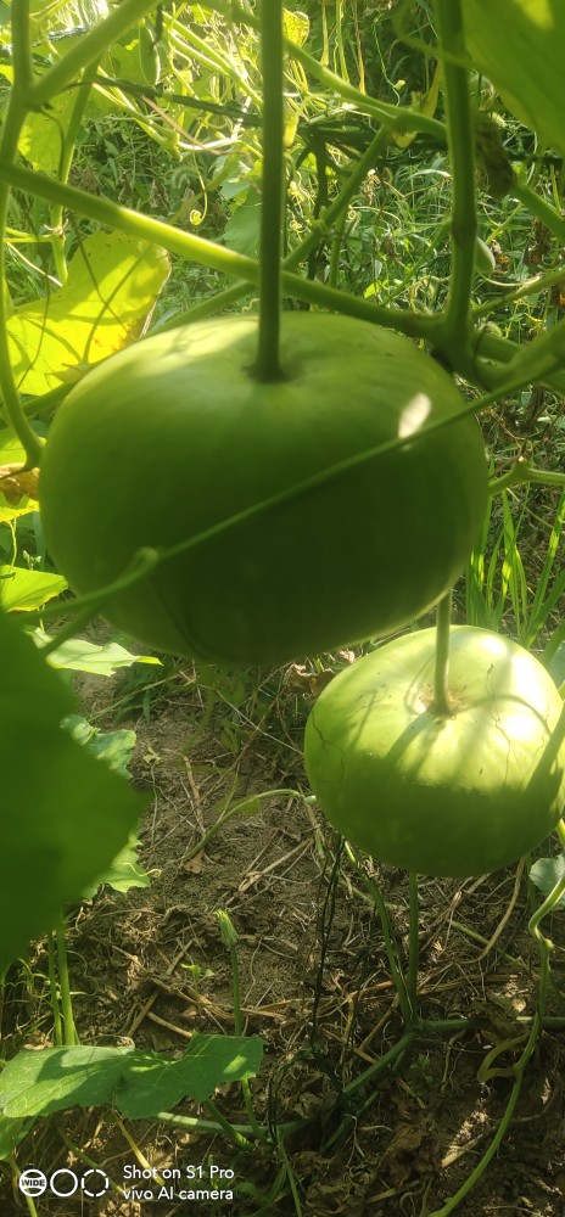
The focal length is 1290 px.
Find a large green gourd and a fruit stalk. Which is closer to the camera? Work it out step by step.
Large green gourd: pixel (252, 452), depth ≈ 52.0 cm
Fruit stalk: pixel (442, 659), depth ≈ 75.6 cm
Comparison: 52.0 < 75.6
Closer to the camera: large green gourd
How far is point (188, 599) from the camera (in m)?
0.54
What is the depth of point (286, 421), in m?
0.52
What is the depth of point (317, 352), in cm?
55.3
